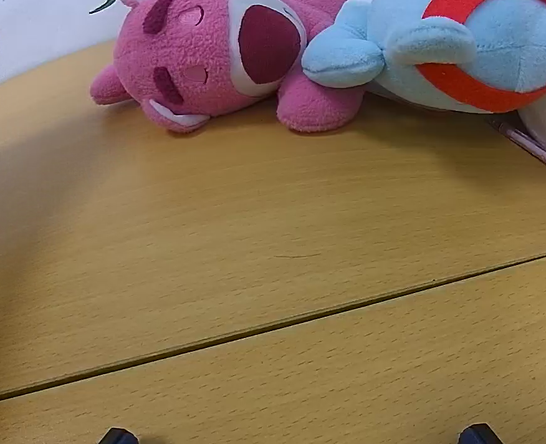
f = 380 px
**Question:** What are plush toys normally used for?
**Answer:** Cuddling, play or decoration

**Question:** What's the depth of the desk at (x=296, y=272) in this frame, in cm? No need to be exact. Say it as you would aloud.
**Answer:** Fifteen centimetres

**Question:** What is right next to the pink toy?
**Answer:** A light blue plush toy with a red ring is next to it.

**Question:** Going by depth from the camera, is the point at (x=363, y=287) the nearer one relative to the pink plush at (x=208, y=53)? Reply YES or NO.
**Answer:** YES

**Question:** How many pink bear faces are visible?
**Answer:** One

